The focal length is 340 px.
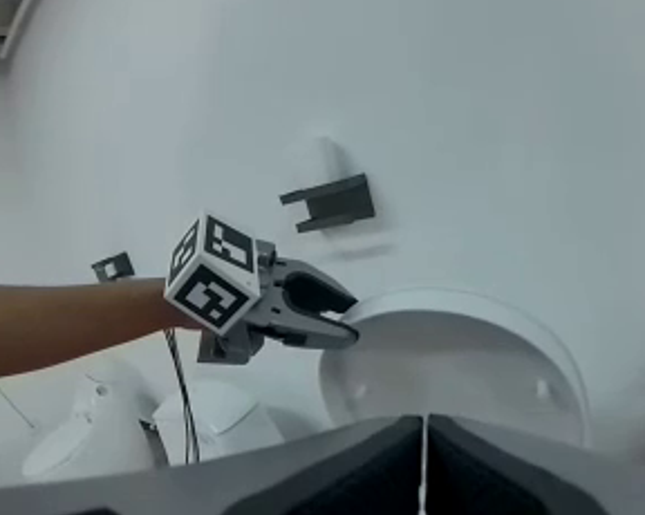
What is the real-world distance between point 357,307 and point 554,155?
454 mm

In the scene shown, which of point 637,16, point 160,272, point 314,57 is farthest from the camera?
point 160,272

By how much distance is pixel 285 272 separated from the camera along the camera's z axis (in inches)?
15.25

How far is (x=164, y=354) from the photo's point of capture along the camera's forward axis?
1.494 m

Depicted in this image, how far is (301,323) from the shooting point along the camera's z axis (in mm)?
338

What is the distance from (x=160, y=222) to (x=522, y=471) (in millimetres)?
1297

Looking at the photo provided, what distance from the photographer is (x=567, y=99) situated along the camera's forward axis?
446mm

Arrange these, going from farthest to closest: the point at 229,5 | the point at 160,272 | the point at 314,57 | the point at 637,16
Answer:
the point at 160,272 → the point at 229,5 → the point at 314,57 → the point at 637,16

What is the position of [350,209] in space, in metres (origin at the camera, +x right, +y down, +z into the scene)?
(0.057, -0.101, 0.709)

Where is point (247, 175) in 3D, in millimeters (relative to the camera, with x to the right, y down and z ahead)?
(-200, -211, 896)

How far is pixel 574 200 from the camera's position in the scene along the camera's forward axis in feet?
1.620

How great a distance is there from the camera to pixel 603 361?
546mm

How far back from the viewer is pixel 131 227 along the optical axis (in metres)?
1.318

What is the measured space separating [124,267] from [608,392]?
5.669 ft

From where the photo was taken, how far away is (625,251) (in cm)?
46.3

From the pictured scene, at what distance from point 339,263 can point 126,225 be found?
97.5 cm

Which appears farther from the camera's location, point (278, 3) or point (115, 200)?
point (115, 200)

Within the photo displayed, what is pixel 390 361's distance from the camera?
15.52 inches

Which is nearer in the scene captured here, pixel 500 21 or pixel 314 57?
pixel 500 21

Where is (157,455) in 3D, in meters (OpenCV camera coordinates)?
(-0.951, 1.061, 1.727)

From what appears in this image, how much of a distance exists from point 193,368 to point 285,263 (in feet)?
3.961

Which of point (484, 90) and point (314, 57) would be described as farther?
point (314, 57)

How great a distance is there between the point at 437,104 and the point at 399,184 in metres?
0.181
